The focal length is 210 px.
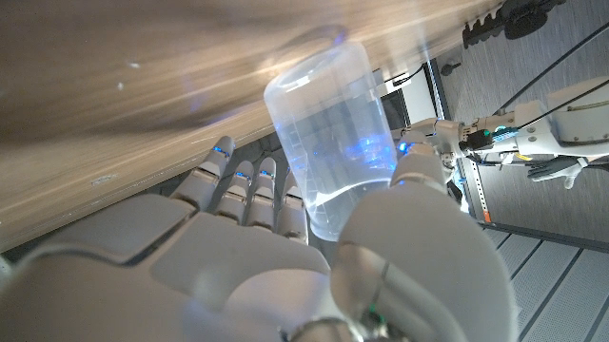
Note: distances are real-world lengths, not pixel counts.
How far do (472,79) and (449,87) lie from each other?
180 mm

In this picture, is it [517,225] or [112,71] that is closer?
[112,71]

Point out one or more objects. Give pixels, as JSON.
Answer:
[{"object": "cup", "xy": [331, 142]}]

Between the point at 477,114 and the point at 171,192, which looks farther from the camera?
the point at 477,114

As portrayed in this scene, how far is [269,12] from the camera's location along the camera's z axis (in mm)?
73

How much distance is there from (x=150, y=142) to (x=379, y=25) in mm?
185

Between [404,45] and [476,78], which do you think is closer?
[404,45]

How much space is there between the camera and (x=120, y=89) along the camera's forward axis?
77 mm

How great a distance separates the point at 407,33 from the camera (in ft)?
0.666

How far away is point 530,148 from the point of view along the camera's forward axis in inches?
11.93

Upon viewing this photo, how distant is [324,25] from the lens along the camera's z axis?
0.102 metres

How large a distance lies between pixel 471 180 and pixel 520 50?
41.73 inches

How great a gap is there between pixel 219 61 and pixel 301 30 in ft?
0.129

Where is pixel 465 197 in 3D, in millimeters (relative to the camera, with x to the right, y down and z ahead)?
(1698, 200, 2164)

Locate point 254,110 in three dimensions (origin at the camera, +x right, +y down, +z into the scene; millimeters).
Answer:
(-49, -65, 225)

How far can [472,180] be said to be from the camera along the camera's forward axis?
203.2 cm

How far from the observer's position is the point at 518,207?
1.783 meters

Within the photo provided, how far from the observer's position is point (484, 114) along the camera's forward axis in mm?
1721
